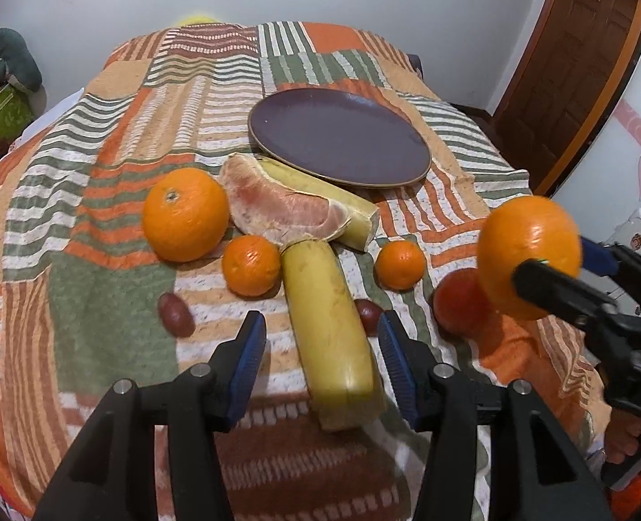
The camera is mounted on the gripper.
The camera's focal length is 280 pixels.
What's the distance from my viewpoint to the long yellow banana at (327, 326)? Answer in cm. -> 13.2
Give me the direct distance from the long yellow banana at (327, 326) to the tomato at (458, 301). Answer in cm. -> 9.0
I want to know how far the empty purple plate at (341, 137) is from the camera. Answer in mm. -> 269
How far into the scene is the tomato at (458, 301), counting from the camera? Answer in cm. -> 16.2
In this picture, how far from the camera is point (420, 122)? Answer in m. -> 0.333
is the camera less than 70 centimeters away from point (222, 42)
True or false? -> true
